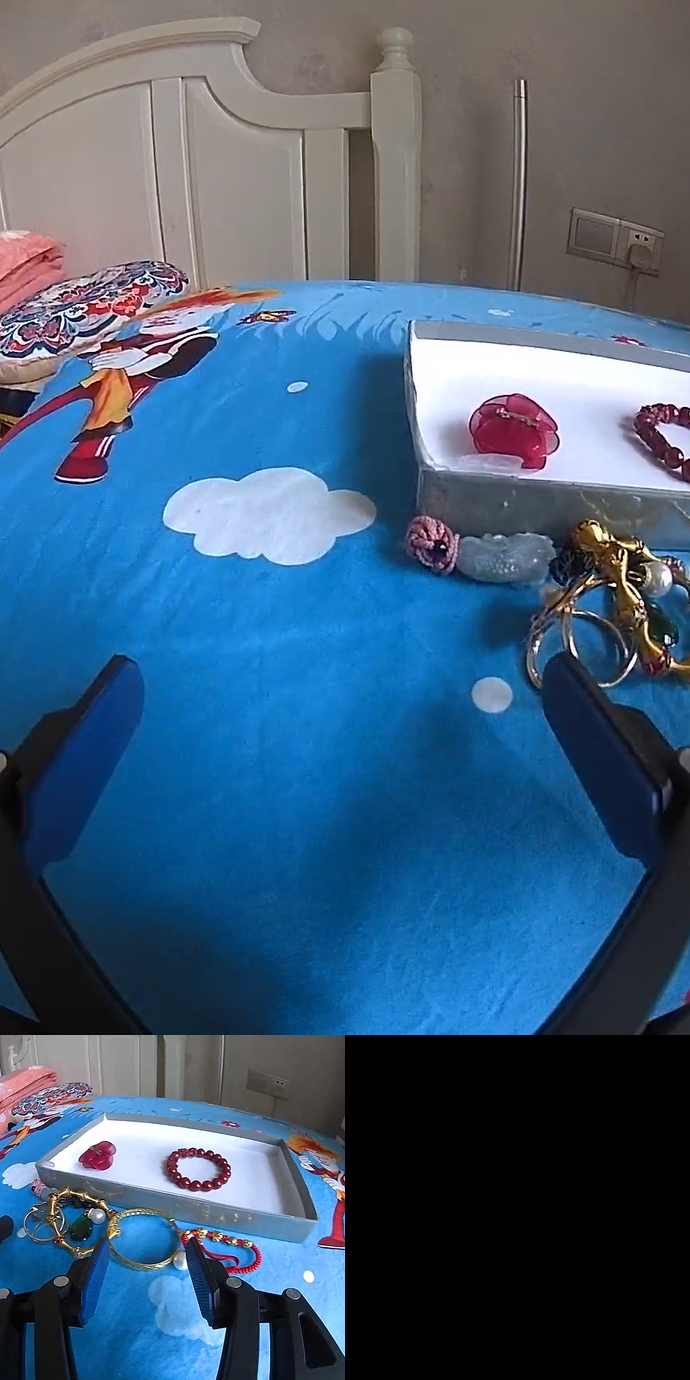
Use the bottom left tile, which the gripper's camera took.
[INFO] the red flower clip @ x=97, y=1155 width: 43 mm.
[INFO] camera-to-red flower clip @ x=97, y=1155 distance: 230 mm.
[INFO] the shallow grey box @ x=212, y=1213 depth estimate: 161 mm.
